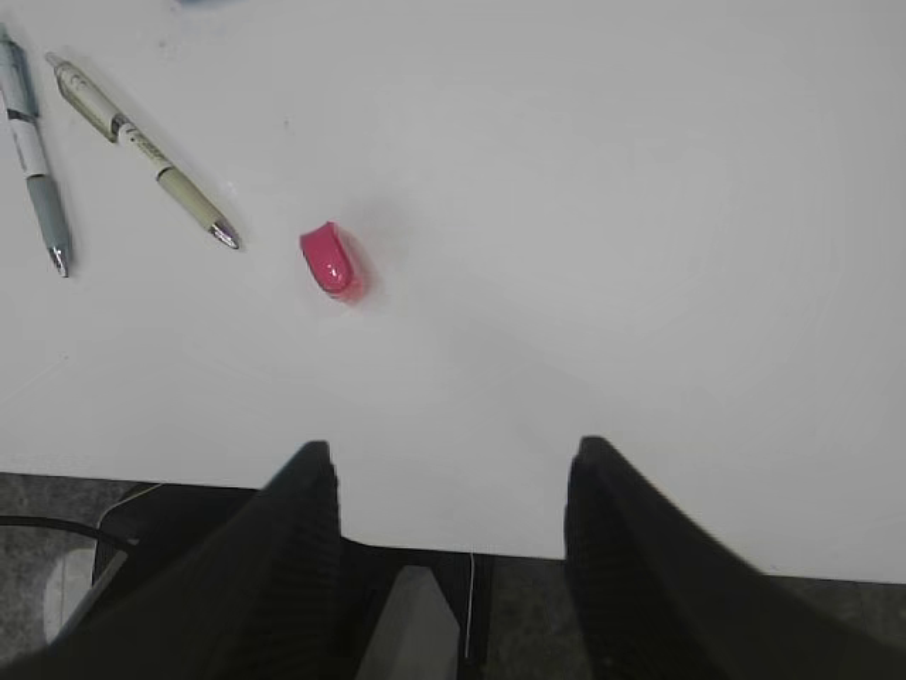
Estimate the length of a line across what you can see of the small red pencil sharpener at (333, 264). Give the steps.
Physical size ≈ 2.3 cm
Opposite edges: (313, 274), (355, 255)
Size in pixels = √((355 - 313)² + (274 - 255)²) = 46 px
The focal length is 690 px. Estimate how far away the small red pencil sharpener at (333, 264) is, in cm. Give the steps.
Distance = focal length × physical size / size in pixels = 690 × 2.3 / 46 = 34.5 cm
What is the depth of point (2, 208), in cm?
38.0
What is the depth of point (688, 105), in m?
0.360
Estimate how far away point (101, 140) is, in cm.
37.8
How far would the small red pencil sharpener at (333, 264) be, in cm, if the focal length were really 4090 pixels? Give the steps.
Distance = focal length × physical size / size in pixels = 4090 × 2.3 / 46 = 204.5 cm
